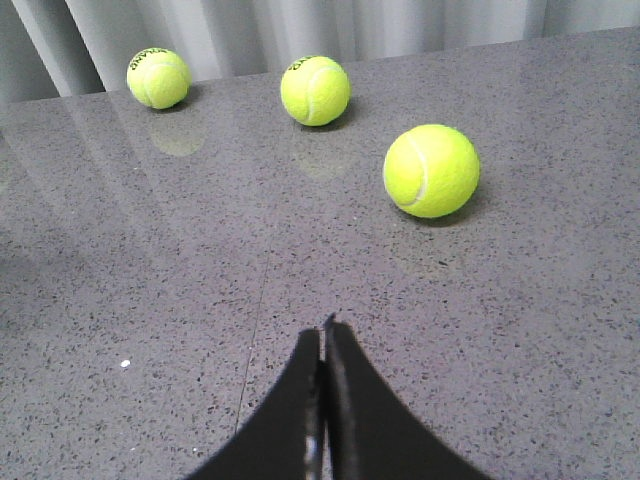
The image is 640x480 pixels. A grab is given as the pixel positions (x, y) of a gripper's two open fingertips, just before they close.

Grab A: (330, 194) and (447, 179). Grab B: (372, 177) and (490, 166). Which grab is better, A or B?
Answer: B

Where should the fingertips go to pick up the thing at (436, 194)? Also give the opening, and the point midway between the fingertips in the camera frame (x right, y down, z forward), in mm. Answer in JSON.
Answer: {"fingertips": [[373, 180], [490, 167]], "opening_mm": 83, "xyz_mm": [82, -39, 355]}

